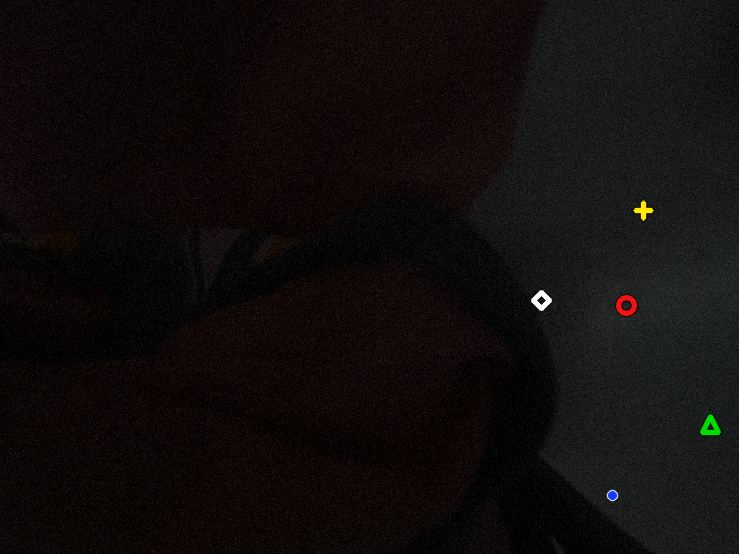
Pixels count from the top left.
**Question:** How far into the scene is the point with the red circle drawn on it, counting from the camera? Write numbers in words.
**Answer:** eight centimetres

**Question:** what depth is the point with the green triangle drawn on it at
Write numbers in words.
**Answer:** nine centimetres

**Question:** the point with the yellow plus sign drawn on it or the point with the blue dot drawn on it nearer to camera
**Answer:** the point with the yellow plus sign drawn on it

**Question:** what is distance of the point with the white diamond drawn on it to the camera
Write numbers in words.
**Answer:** nine centimetres

